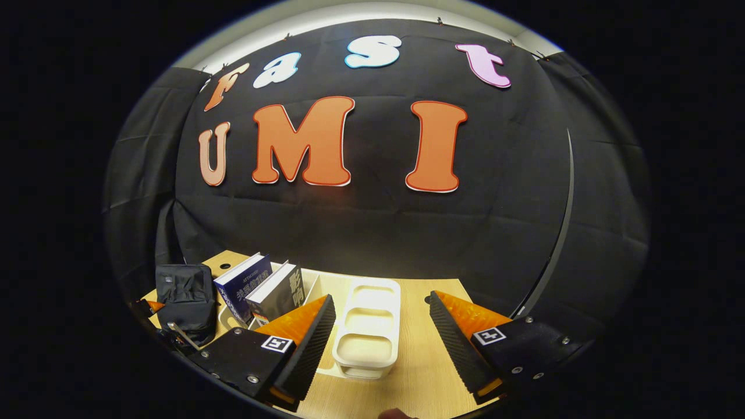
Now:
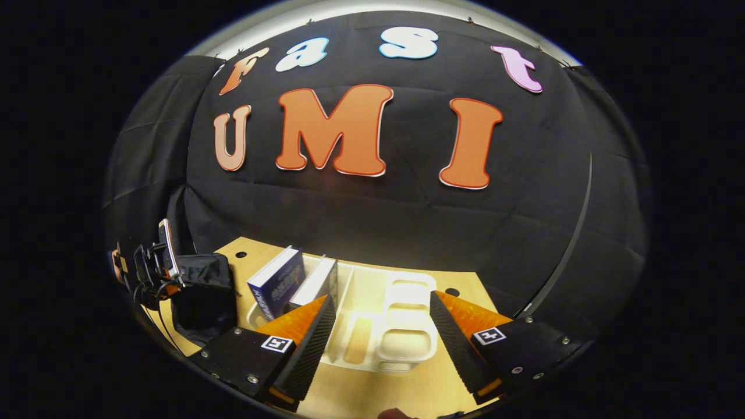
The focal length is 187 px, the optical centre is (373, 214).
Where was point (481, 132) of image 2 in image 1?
[445, 134]
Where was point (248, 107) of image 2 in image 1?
[227, 124]
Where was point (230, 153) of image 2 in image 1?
[213, 169]
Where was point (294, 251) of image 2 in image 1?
[261, 257]
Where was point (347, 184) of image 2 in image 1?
[317, 194]
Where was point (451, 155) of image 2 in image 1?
[415, 159]
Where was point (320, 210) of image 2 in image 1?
[295, 222]
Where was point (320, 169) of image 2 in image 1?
[292, 182]
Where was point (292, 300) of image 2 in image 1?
[251, 299]
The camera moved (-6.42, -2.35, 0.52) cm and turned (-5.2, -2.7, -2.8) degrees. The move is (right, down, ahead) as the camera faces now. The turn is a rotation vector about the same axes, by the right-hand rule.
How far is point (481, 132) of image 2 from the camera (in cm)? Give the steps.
In image 1: (445, 134)
Lens distortion: too large to triangulate
Depth ~ 40.7 cm
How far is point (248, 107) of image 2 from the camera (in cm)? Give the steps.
In image 1: (227, 124)
Lens distortion: too large to triangulate
Depth ~ 43.8 cm
